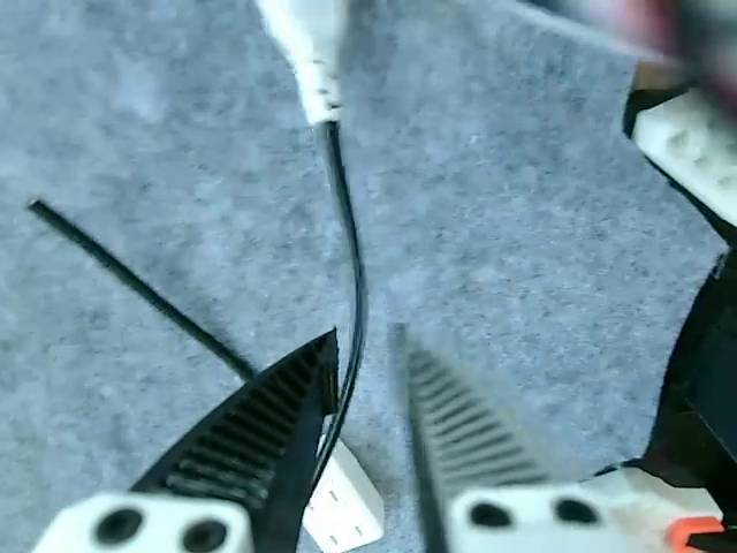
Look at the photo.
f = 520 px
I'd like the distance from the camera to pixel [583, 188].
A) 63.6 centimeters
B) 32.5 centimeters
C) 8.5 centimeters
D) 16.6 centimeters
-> D) 16.6 centimeters
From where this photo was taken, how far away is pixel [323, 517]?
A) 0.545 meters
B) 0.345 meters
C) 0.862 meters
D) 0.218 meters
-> D) 0.218 meters
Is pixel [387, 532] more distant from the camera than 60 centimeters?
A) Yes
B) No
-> B) No
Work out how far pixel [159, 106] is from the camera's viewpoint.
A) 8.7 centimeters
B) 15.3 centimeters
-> B) 15.3 centimeters
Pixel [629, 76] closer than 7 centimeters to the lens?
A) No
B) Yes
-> A) No
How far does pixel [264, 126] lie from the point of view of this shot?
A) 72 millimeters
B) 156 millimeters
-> B) 156 millimeters
